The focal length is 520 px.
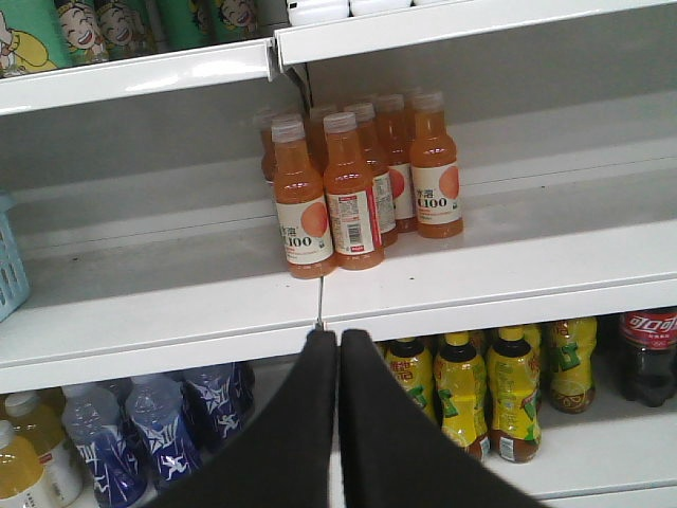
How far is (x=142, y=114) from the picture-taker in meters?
0.834

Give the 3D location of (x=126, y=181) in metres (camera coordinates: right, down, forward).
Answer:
(-0.350, -0.095, 0.874)

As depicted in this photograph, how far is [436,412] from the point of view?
746 millimetres

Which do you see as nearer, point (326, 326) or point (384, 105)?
point (326, 326)

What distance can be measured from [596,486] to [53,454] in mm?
726

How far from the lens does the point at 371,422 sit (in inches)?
3.11

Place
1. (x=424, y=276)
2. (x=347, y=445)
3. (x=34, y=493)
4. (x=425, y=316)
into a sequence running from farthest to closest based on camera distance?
(x=34, y=493) > (x=424, y=276) > (x=425, y=316) > (x=347, y=445)

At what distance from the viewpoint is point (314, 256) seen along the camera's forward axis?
0.667m

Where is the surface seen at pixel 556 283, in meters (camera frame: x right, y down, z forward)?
(0.239, 0.049, 0.572)

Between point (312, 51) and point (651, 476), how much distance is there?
0.665 meters

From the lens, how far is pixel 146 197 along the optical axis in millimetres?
882

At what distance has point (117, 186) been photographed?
877mm

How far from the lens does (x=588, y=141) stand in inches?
33.36

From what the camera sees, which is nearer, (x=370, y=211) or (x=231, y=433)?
(x=370, y=211)

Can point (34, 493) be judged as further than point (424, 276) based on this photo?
Yes

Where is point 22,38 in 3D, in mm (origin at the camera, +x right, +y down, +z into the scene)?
(-295, -188, 494)

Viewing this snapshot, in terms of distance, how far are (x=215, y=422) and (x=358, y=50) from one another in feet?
1.941

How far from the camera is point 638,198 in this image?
0.759 meters

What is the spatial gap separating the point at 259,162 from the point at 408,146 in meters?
0.264

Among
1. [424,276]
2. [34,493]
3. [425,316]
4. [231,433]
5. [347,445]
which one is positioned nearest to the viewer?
[347,445]

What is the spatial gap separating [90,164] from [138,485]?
50.2 cm

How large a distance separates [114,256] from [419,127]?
20.85 inches

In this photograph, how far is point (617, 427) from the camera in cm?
75.2
